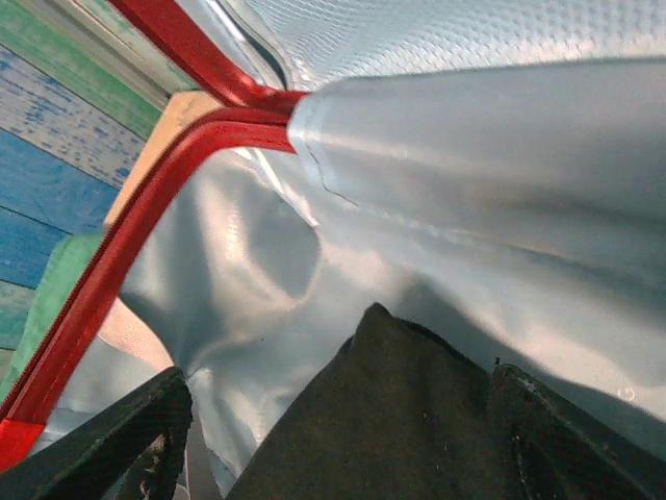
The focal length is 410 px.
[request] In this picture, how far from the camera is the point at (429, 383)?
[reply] 19.7 centimeters or so.
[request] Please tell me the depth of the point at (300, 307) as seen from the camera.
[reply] Maybe 27.2 centimeters.
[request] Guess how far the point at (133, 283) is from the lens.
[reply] About 22.3 centimeters.
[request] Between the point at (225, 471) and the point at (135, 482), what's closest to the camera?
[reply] The nearer one is the point at (135, 482).
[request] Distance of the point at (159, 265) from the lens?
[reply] Depth: 22.6 centimeters.
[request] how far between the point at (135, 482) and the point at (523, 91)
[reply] About 13.7 centimeters, straight-line.
